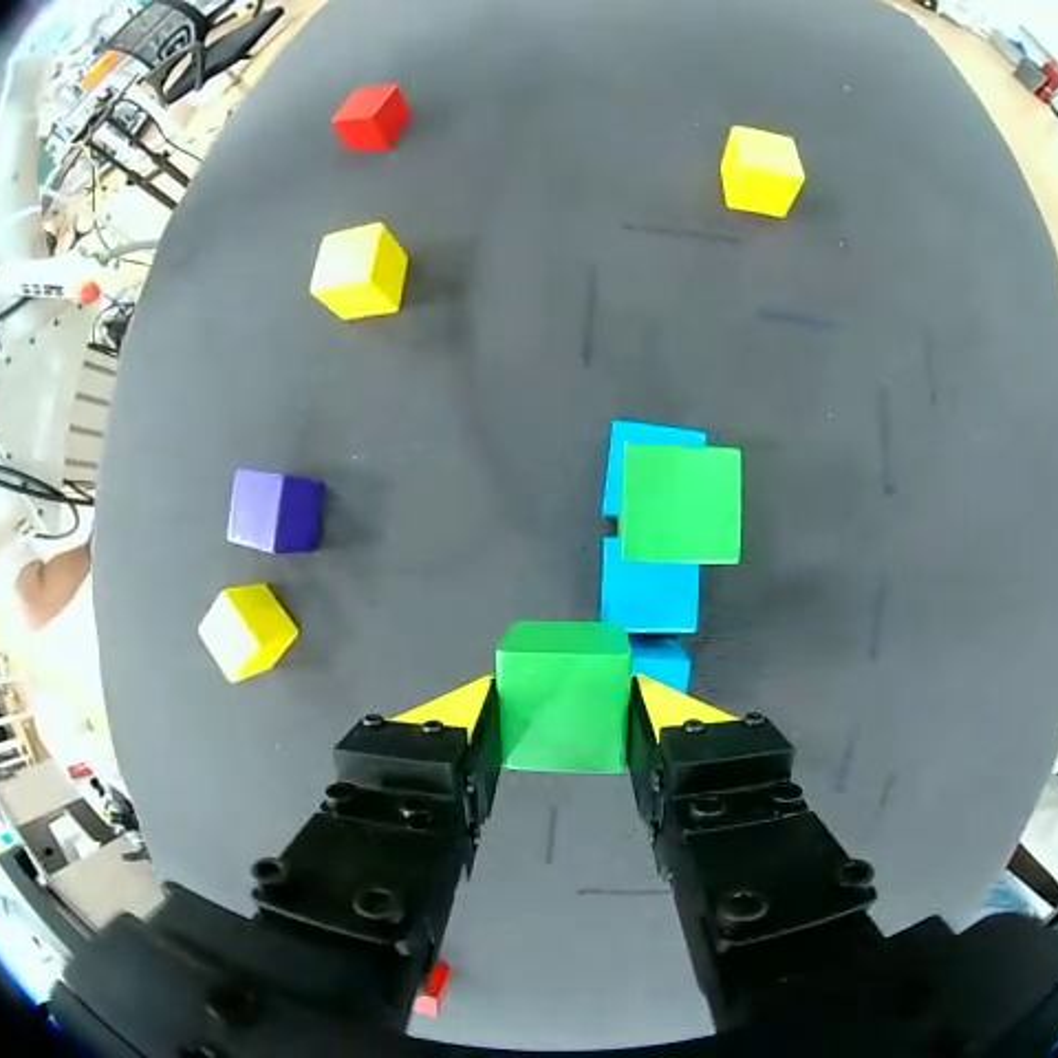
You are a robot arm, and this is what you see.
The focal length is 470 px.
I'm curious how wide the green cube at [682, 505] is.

Approximately 3.0 cm.

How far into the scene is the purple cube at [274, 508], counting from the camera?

Approximately 14.8 cm.

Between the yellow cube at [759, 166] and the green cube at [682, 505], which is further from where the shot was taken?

The yellow cube.

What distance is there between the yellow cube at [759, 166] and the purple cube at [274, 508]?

Approximately 23.8 cm.

